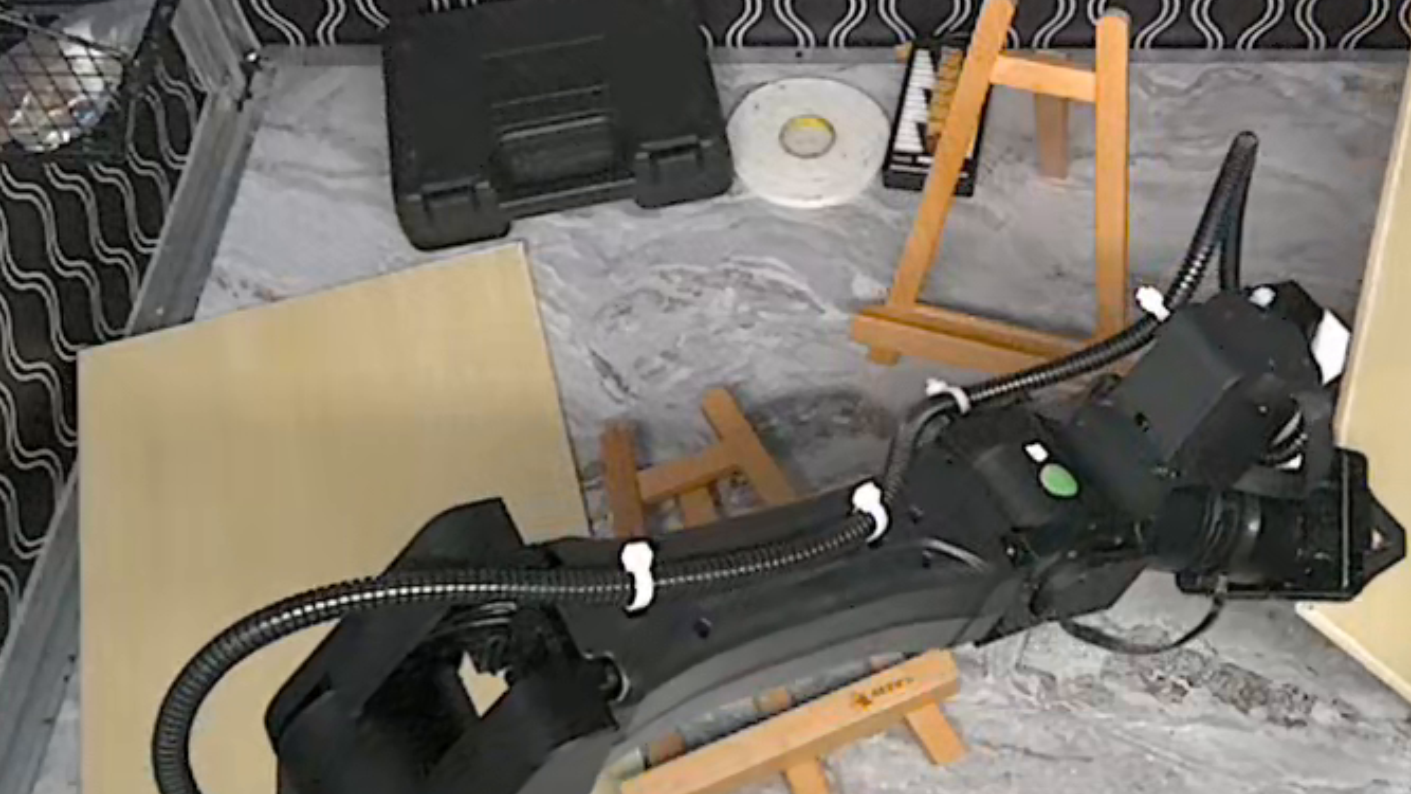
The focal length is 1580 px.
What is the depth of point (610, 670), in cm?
47.8
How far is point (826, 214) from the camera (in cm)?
113.4
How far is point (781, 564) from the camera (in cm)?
53.2
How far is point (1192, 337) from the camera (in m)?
0.621
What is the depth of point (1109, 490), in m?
0.631
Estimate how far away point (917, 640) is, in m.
0.583
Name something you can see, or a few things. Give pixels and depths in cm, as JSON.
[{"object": "white tape roll", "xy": [796, 140], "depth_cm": 117.3}, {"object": "black plastic tool case", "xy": [498, 113], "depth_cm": 113.3}]
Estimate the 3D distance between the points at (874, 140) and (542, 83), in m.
0.248
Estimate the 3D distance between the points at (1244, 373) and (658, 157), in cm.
57.7
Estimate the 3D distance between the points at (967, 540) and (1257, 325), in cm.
15.9
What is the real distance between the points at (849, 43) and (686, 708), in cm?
81.0
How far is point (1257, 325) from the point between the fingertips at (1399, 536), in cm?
20.7
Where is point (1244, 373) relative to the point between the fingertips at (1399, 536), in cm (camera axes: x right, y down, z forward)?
-11.5, -9.7, -17.4
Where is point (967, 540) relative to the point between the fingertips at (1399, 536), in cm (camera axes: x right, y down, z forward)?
-22.4, -4.0, -21.0
